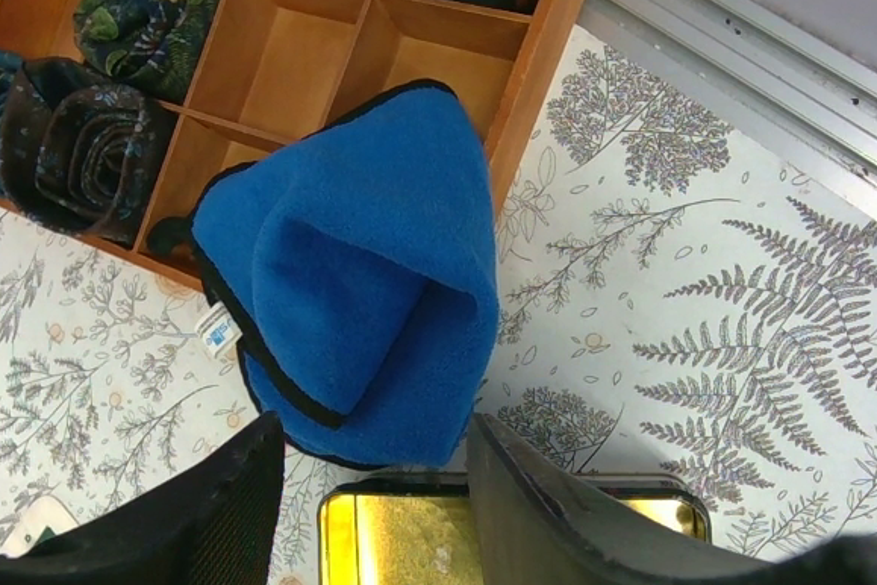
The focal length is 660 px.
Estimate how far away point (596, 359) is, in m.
0.324
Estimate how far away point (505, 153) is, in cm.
31.2
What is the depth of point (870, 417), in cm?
28.4
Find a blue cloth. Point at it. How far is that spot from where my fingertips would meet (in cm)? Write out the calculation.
Where the fingertips would meet: at (376, 429), depth ≈ 14.9 cm
Blue cloth: at (344, 235), depth ≈ 24.6 cm
Ahead = object depth - fingertip depth = 24.6 - 14.9 = 9.7 cm
Right of the fingertips ≈ -1.3 cm
Down from the fingertips ≈ -6.1 cm
Distance = sqrt(ahead^2 + right^2 + down^2) = sqrt(9.7^2 + (-1.3)^2 + (-6.1)^2) = 11.5 cm
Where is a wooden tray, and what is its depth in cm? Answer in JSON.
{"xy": [318, 41], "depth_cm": 37.9}
